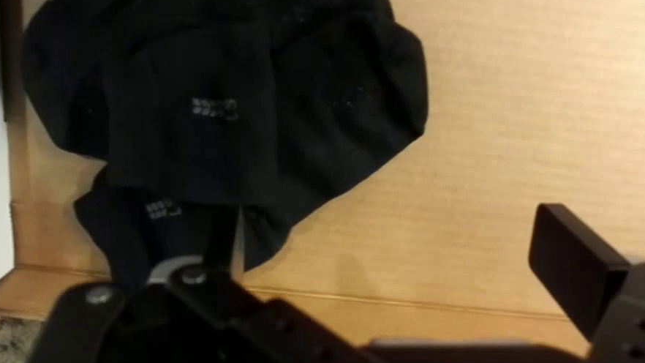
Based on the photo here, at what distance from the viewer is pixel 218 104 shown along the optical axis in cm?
25.1

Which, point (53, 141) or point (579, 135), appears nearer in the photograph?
point (53, 141)

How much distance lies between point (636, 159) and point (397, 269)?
0.466 feet

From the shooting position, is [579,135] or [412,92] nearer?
[412,92]

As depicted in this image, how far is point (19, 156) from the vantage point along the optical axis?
27.6 cm

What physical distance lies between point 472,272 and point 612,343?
0.228 meters

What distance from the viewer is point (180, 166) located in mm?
253

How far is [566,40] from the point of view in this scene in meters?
0.278

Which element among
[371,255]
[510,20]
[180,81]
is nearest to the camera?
[180,81]

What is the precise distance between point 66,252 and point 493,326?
245 mm

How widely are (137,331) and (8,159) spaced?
0.215 m

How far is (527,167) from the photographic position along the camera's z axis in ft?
0.978

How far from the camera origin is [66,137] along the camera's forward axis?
0.841 ft

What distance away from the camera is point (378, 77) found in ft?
0.853

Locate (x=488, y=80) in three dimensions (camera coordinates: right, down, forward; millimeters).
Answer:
(85, -52, 281)

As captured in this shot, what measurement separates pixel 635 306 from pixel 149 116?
0.670 ft

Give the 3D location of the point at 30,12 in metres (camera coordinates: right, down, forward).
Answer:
(-0.145, -0.084, 0.256)

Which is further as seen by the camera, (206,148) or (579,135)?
(579,135)

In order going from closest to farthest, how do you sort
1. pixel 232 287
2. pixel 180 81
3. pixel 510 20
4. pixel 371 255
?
pixel 232 287
pixel 180 81
pixel 510 20
pixel 371 255

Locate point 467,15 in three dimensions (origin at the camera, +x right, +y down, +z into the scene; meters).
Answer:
(0.072, -0.083, 0.270)

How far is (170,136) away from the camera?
0.815 ft

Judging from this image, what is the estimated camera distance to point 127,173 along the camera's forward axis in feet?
0.811
